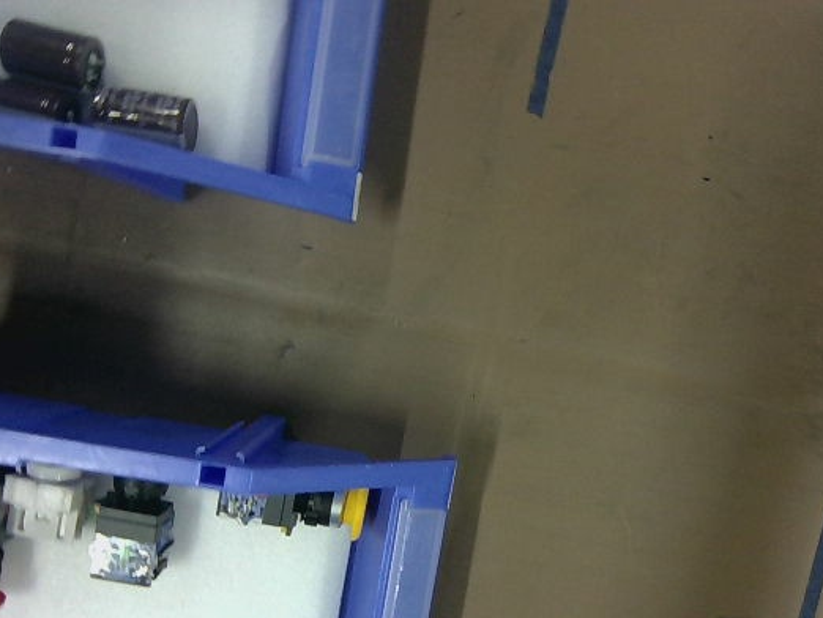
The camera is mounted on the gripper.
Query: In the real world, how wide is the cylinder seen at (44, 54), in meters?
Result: 0.025
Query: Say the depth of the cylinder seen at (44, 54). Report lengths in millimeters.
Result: 374
